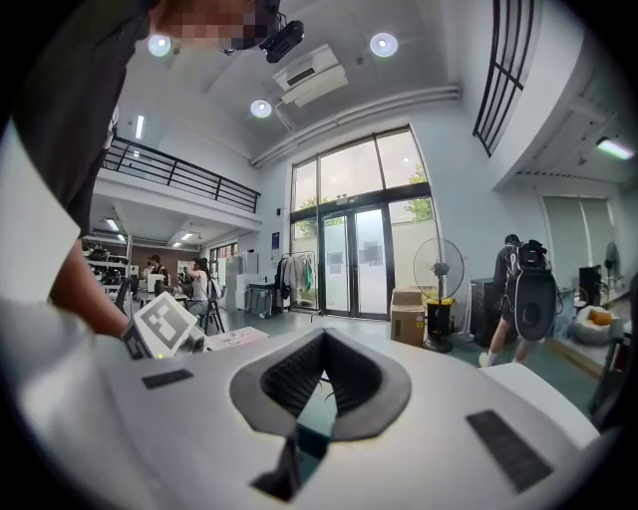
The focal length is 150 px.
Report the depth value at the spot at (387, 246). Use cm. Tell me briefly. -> The spot at (387, 246) has a depth from the camera of 295 centimetres.
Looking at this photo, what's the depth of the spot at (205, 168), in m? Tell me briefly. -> The spot at (205, 168) has a depth from the camera of 3.22 metres.
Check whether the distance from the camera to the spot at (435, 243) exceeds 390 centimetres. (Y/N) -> N.
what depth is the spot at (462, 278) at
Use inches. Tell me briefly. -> The spot at (462, 278) appears at a camera distance of 57 inches.
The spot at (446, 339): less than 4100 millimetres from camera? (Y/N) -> Y.
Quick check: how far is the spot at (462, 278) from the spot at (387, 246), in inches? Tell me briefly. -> Going straight from the spot at (462, 278) to the spot at (387, 246) covers 63 inches.
